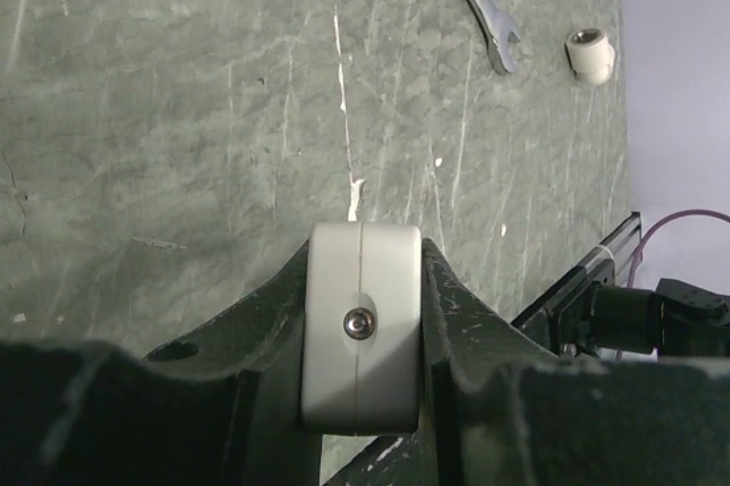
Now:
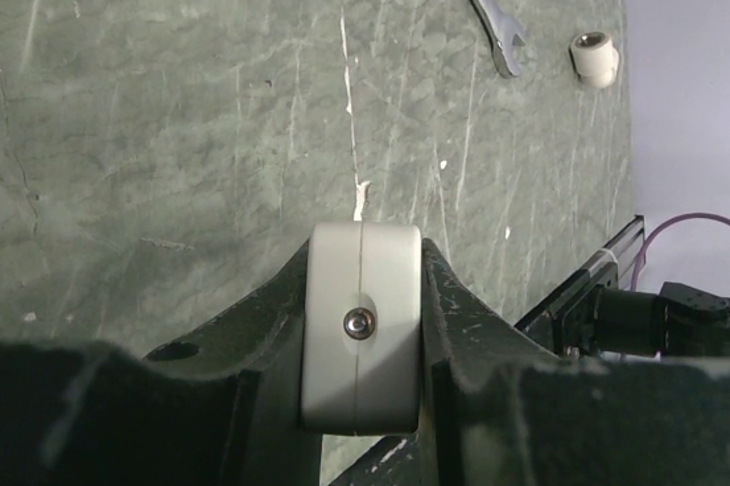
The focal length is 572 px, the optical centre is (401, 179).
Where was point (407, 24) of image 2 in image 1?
[401, 21]
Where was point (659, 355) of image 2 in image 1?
[655, 353]
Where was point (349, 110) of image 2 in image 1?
[343, 107]
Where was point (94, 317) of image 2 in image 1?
[85, 318]
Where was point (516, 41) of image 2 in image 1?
[512, 38]
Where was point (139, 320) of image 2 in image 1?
[131, 320]
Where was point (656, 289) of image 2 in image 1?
[653, 286]
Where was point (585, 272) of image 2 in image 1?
[581, 269]
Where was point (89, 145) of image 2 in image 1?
[78, 145]
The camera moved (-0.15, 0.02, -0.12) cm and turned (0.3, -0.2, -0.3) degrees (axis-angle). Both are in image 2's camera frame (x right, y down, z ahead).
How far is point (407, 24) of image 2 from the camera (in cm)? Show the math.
Same point in image 1: (401, 21)
Lens distortion: small
Without the rotation = (401, 21) rotated by (-0.3, 0.2, 0.3) degrees = (404, 24)
Parallax in x = 404 - 407 = -3 px, too small to triangulate
Depth ≈ 31.5 cm
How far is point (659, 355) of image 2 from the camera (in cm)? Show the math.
Same point in image 1: (655, 353)
Lens distortion: small
Without the rotation = (655, 353) rotated by (-0.3, 0.2, 0.3) degrees = (657, 358)
Parallax in y = 358 - 355 = 3 px, too small to triangulate
Depth ≈ 52.5 cm
